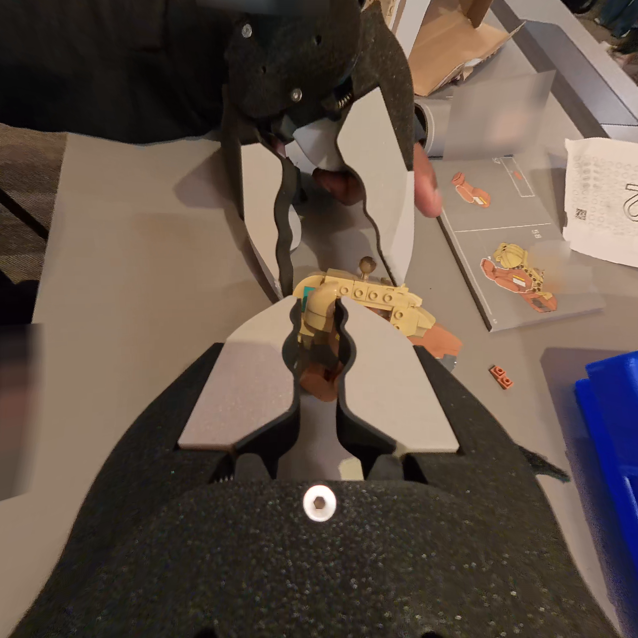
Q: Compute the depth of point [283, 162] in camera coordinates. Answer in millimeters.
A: It's roughly 148 millimeters from the lens.
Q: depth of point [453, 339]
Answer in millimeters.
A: It's 162 millimeters away.
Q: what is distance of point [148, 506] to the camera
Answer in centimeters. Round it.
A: Its depth is about 5 centimeters.
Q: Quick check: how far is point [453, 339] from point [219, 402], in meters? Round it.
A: Best guess: 0.14 meters.
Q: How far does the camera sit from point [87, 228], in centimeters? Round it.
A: 19 centimeters from the camera.
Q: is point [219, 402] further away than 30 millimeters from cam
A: yep
